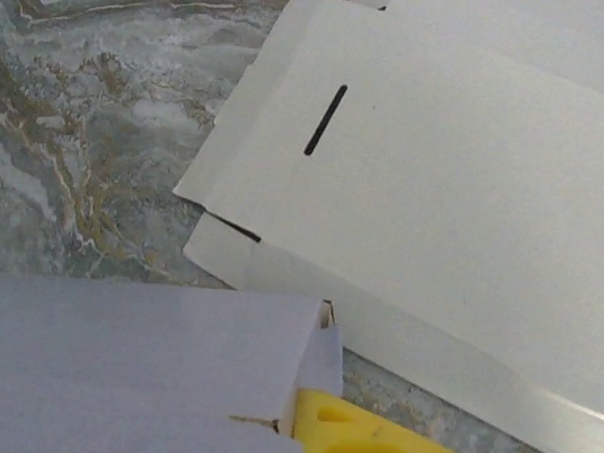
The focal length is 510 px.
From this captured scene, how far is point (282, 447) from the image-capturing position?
0.071m

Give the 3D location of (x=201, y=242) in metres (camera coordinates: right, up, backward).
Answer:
(-0.048, -0.008, -0.245)

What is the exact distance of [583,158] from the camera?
232 mm

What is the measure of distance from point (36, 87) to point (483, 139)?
0.239 m

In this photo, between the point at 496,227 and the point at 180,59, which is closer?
the point at 496,227

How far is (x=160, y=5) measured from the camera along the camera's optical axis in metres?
0.296

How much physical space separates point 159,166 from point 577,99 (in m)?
0.204

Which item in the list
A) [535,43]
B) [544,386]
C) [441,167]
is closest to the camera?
[544,386]

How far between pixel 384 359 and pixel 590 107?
0.149 m

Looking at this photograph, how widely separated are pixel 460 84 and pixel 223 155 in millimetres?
118

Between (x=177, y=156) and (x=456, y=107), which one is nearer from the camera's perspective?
(x=456, y=107)

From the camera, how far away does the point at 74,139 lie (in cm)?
26.9

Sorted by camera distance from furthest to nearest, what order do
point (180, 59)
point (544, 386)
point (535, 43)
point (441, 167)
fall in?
point (180, 59), point (535, 43), point (441, 167), point (544, 386)

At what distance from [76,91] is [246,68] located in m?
0.095

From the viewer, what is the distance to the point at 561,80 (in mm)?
246

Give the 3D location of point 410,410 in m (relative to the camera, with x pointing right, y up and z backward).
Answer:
(0.046, -0.078, -0.220)

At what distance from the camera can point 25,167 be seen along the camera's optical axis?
0.264 metres

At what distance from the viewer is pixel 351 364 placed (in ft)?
0.746

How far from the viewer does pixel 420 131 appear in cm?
23.8

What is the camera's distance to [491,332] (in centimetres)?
21.6

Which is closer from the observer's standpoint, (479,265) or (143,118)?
(479,265)

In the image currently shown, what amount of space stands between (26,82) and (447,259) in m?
0.245

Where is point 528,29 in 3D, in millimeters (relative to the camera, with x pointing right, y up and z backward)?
(114, 100, -262)
